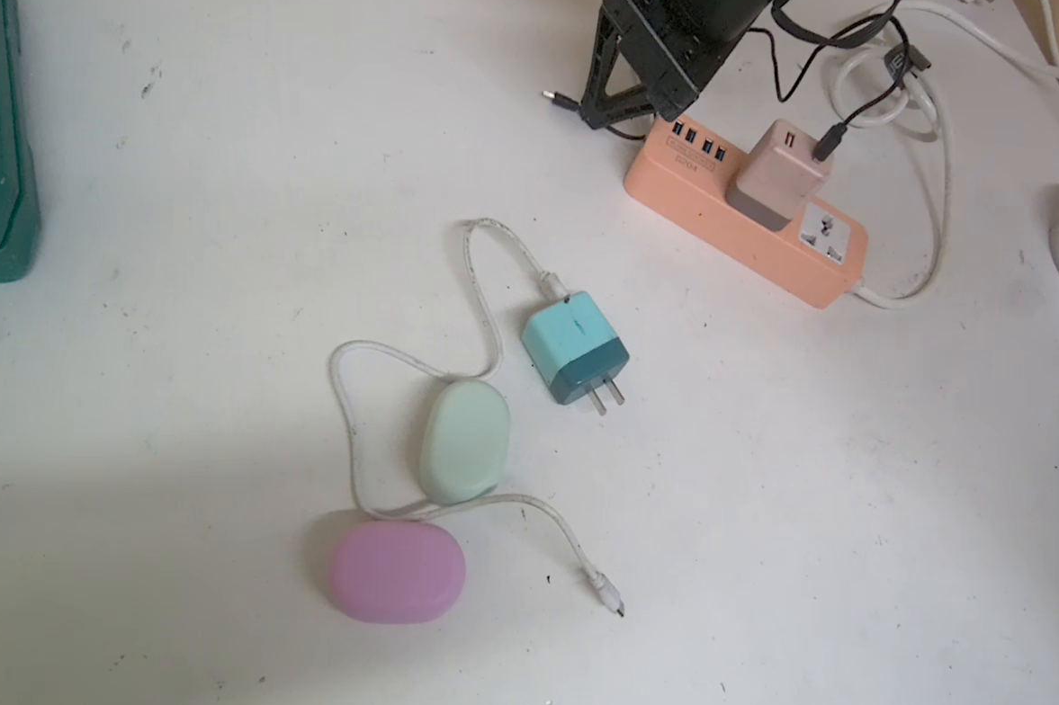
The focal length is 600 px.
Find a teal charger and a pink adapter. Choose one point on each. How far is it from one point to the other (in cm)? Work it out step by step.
Teal charger: pixel (574, 346), depth: about 31.0 cm
Pink adapter: pixel (779, 175), depth: about 33.3 cm
Difference in the image plane: about 14.7 cm
Depth difference = 33.3 - 31.0 = 2.3 cm
Total distance = sqrt(difference in the image plane^2 + depth difference^2) = sqrt(14.7^2 + 2.3^2) = 14.9 cm
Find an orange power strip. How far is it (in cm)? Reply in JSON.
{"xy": [698, 203], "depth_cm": 37.3}
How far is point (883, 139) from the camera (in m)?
0.477
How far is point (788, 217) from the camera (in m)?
0.351
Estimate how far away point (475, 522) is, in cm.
29.5
